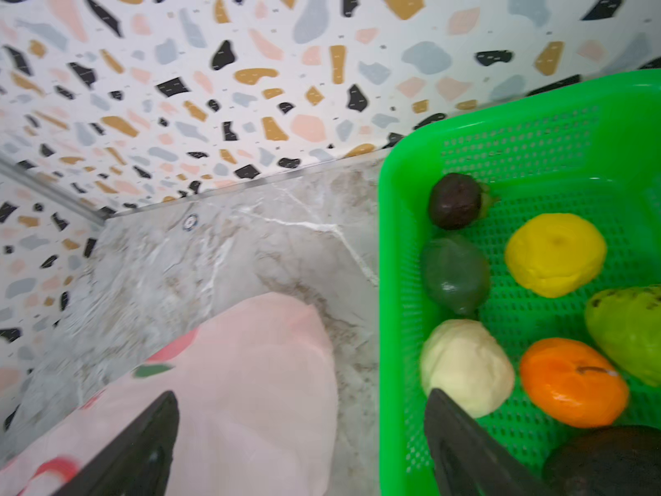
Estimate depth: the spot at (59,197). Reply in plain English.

66 cm from the camera.

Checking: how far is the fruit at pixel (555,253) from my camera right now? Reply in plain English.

Roughly 26 cm.

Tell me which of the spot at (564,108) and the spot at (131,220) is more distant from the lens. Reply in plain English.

The spot at (131,220) is farther.

